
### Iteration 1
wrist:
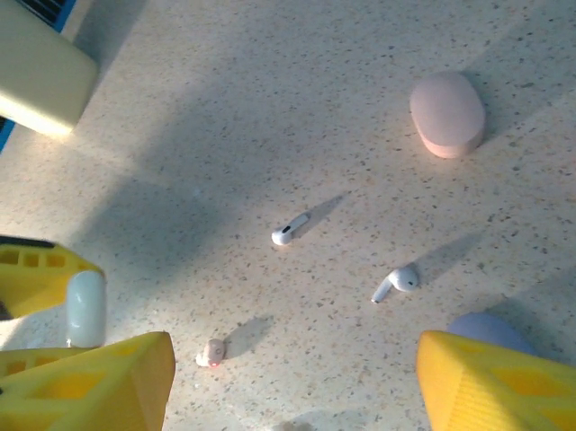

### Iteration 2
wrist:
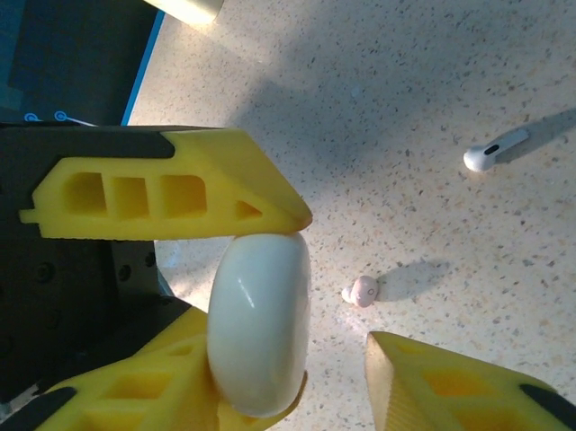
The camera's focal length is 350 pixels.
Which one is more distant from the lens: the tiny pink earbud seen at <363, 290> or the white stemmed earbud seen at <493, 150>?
tiny pink earbud
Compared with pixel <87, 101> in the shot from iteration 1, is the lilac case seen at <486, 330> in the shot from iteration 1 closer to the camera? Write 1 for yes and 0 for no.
1
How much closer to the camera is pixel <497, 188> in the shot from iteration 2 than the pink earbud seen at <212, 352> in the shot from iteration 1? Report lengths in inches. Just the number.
3.1
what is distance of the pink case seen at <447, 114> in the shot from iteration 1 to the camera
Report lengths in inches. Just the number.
9.0
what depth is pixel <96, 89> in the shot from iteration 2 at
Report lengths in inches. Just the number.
24.7
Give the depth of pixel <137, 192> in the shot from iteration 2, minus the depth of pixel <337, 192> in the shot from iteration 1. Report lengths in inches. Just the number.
-7.6
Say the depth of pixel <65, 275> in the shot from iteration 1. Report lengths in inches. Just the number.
8.4
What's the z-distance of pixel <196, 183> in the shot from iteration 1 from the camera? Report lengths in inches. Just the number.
13.8
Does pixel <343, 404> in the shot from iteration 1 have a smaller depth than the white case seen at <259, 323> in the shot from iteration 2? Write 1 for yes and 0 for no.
0
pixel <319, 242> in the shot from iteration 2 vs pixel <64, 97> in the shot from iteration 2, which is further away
pixel <64, 97> in the shot from iteration 2
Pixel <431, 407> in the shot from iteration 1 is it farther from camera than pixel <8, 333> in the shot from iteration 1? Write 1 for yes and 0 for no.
0
